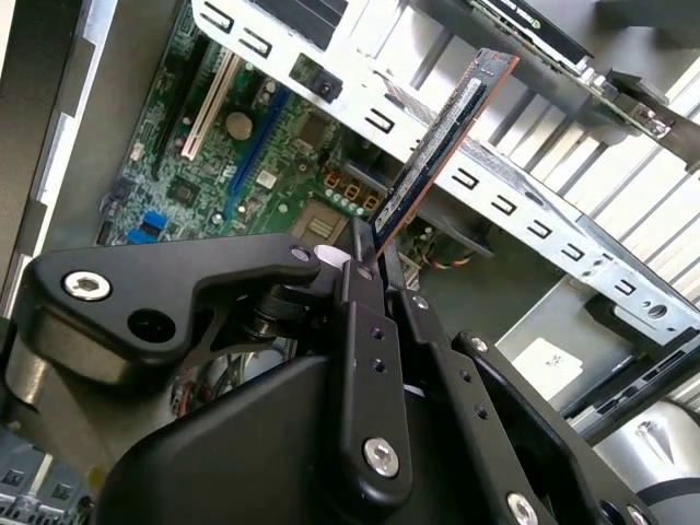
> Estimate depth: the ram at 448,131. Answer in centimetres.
~12.9 centimetres
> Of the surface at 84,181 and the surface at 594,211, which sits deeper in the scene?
The surface at 594,211
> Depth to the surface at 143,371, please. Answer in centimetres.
~6.2 centimetres
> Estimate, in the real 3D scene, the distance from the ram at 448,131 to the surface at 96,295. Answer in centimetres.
~10.3 centimetres
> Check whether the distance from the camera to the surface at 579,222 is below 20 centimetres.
Nope
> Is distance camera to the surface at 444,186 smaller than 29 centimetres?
Yep
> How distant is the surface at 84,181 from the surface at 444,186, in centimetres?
~24.0 centimetres
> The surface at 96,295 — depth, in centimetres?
~6.5 centimetres
